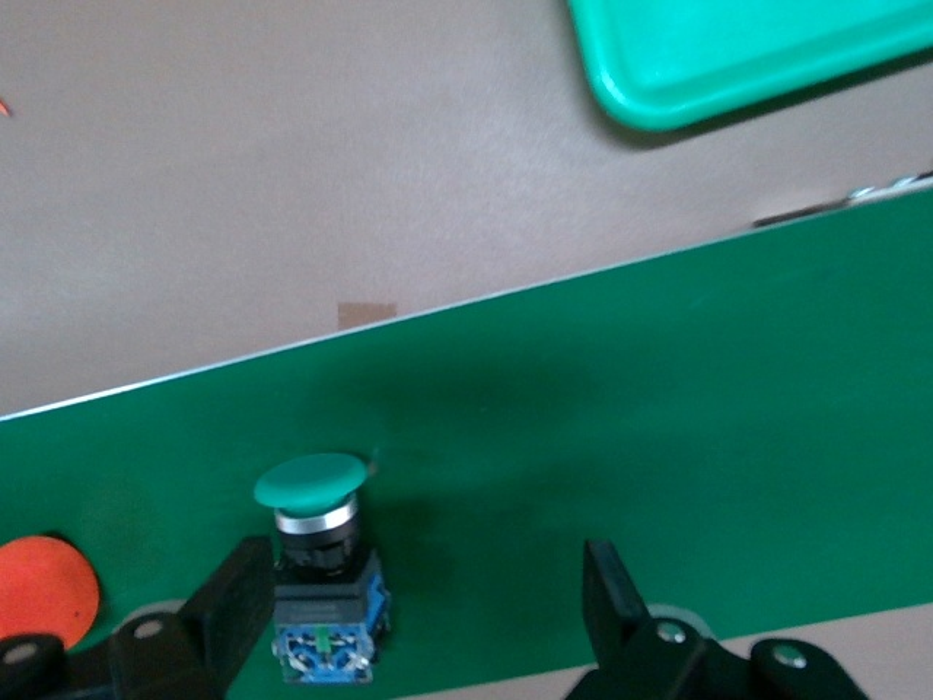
Input: If the camera were pointing due south, would the conveyor belt located at column 656, row 438 be west or east of the green-capped button located at column 318, row 563?
1: east
2: west
Output: 2
Input: Suppose this picture is shown in a mirrored, selfie-style preview. Does the green-capped button located at column 318, row 563 appear on the left or right side of the conveyor belt located at column 656, row 438?
1: right
2: left
Output: 1
